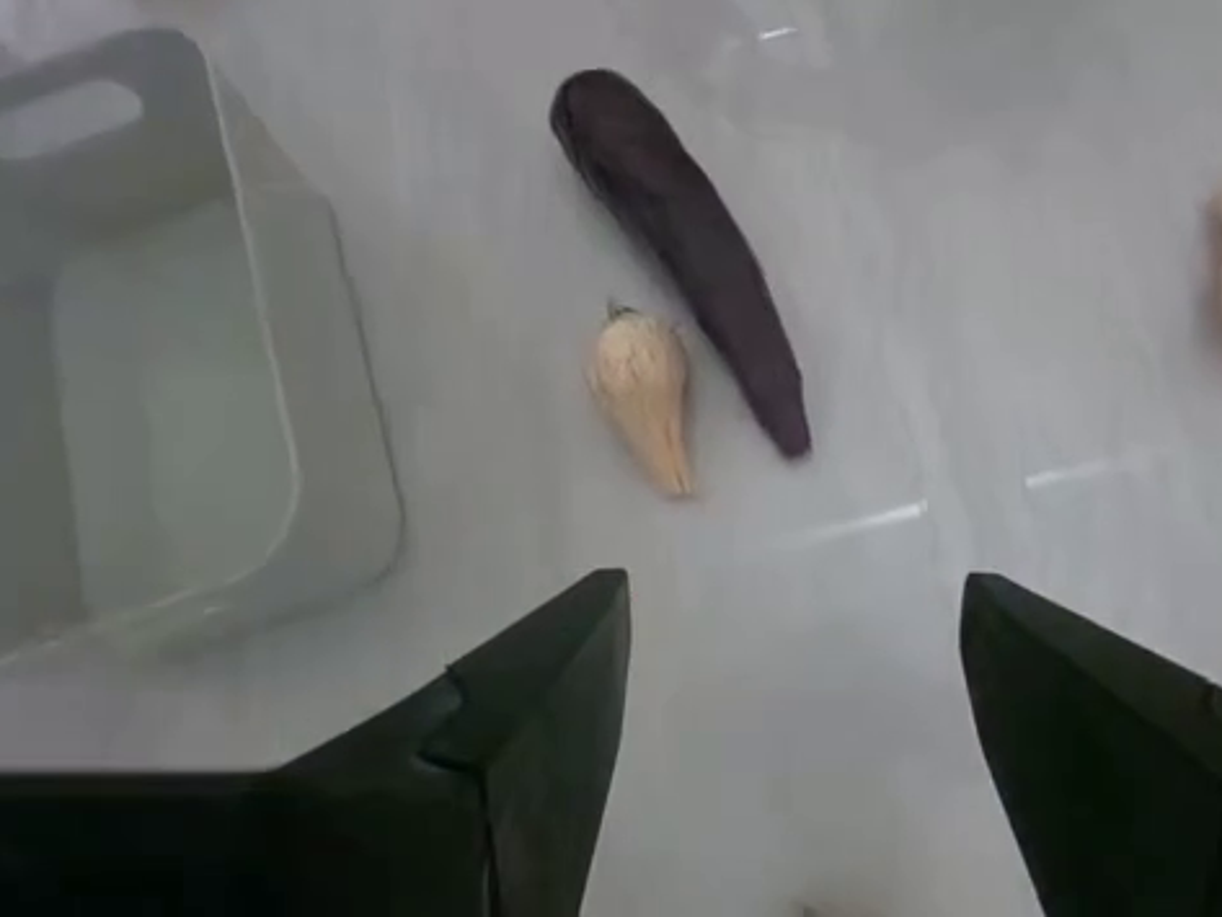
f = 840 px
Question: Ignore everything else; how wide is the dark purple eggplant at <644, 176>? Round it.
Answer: 3 centimetres

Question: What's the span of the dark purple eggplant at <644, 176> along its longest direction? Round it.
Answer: 14 centimetres

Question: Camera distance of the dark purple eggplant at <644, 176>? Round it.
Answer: 30 centimetres

